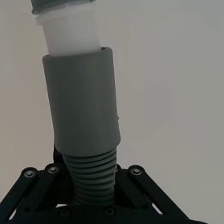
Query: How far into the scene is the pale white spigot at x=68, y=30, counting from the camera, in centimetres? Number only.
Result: 12.8
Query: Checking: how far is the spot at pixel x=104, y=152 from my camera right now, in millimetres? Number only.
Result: 138
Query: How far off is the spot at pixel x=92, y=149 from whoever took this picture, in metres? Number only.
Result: 0.135
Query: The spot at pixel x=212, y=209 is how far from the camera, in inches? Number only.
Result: 15.2
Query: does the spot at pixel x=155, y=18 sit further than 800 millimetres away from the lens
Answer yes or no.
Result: No
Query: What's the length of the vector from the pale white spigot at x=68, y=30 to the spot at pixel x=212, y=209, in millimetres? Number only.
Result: 325
